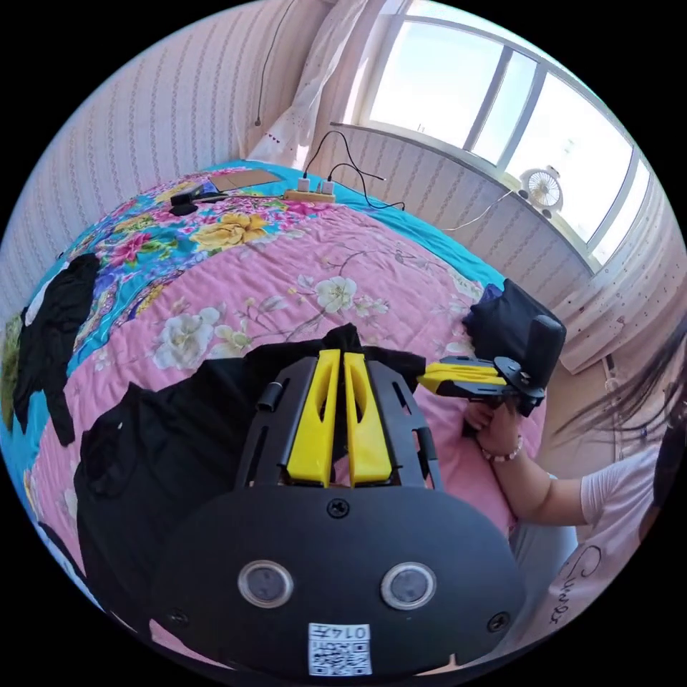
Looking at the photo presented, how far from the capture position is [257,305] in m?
0.32

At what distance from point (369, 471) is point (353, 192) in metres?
0.97

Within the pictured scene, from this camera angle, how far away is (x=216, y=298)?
1.018 ft

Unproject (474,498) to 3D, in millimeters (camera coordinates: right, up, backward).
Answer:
(206, -237, -232)

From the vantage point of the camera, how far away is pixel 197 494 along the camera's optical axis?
17.0cm

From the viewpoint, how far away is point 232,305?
31.1 centimetres

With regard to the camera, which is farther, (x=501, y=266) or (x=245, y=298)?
(x=501, y=266)

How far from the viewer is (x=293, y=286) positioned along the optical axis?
364 mm

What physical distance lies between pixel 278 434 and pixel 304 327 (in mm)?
268

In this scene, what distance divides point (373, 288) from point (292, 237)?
10.48 inches

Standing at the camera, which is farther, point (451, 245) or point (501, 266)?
point (501, 266)

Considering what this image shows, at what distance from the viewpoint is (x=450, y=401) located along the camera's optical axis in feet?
1.03

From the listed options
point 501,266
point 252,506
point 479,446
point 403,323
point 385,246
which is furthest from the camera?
point 501,266

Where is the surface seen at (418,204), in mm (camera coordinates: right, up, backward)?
(489, 985, -1092)

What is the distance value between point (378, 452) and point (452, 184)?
1468 millimetres

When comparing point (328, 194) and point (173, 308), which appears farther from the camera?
point (328, 194)

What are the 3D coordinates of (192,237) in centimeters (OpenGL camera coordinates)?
(-41.5, 30.5, -39.4)

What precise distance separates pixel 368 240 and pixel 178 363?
0.53 meters

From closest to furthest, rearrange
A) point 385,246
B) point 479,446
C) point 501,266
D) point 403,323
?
point 479,446 < point 403,323 < point 385,246 < point 501,266

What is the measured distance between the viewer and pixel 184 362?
0.803ft

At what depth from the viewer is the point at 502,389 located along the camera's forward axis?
0.608 feet

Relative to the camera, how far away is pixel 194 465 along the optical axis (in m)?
0.19

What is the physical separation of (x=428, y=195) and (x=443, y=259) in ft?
2.81
